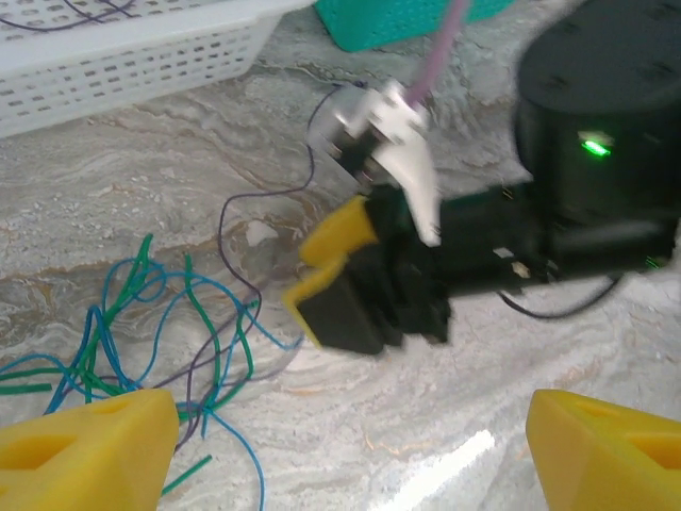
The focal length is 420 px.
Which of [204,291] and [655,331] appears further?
[655,331]

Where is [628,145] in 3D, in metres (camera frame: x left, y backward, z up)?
(-0.089, -0.131, 0.035)

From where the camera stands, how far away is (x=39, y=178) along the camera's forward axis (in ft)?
0.870

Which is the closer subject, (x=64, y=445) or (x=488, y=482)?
(x=64, y=445)

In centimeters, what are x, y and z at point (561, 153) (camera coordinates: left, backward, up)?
(-7.4, -14.1, 3.5)

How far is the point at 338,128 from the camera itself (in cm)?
18.3

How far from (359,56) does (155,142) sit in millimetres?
188

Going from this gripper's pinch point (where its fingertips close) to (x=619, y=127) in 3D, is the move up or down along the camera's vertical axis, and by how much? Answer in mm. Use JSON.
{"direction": "up", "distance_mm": 74}

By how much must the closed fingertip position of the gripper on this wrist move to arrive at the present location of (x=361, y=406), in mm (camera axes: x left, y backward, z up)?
(-9, -186, -65)

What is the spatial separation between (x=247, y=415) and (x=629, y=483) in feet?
0.759

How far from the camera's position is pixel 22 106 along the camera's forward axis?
23.3 cm

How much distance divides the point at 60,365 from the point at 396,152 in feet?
0.732

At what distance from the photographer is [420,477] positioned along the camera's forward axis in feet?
0.904

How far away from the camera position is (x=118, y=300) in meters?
0.255

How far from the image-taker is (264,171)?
309 millimetres

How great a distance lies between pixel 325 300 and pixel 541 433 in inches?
5.35

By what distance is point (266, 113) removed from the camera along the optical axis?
32.4cm

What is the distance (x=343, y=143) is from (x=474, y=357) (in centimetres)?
20.2

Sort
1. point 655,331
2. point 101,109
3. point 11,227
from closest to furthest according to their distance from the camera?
point 11,227 → point 101,109 → point 655,331

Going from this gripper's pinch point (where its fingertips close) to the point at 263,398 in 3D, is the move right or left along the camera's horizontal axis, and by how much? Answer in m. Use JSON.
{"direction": "left", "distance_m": 0.053}

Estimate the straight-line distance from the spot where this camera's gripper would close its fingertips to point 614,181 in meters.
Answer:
0.121

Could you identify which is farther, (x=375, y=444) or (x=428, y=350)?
(x=428, y=350)

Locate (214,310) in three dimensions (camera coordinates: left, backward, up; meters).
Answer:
(0.085, -0.271, -0.035)

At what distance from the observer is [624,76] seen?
0.125 meters

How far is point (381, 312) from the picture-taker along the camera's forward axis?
217 mm

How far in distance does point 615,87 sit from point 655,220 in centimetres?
7.2

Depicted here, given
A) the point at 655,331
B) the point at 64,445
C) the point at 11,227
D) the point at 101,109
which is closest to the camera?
the point at 64,445
